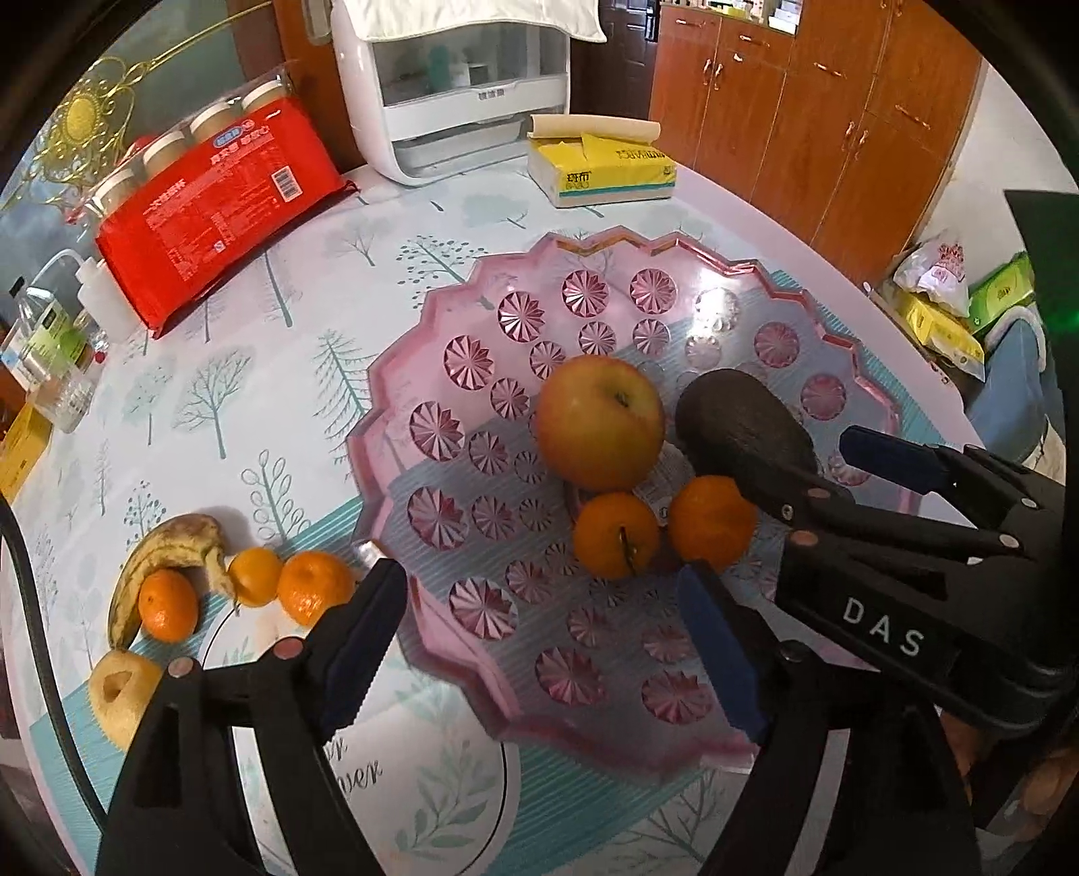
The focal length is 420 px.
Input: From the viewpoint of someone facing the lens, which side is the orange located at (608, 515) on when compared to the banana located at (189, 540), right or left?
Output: Left
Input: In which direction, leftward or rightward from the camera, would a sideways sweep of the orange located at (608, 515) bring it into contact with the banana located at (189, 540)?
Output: Leftward
